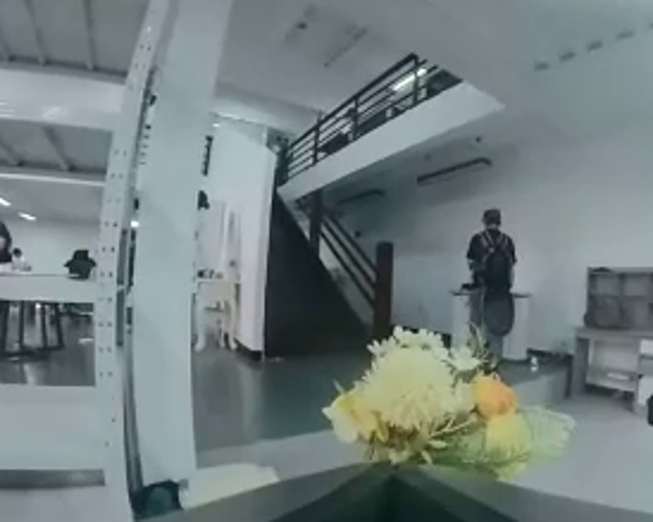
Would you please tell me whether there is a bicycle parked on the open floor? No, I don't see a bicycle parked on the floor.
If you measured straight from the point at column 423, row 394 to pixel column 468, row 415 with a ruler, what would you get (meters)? Going straight from the point at column 423, row 394 to pixel column 468, row 415 covers 0.03 m.
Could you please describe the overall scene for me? This is a spacious indoor area with white walls, a grey floor and a staircase leading to an upper level with a dark railing. A bunch of yellow, cream and orange flowers sits in the foreground, while someone wearing a backpack stands further back on the right. A white metal frame with rows of holes stands on the left.
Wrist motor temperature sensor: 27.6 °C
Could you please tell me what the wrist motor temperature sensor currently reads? It reads 27.6 °C.
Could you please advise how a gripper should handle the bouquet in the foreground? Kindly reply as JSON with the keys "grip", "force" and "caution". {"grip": "hold it low, by the stems or base if they can be reached", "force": "gentle", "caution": "avoid squeezing or brushing the petals"}
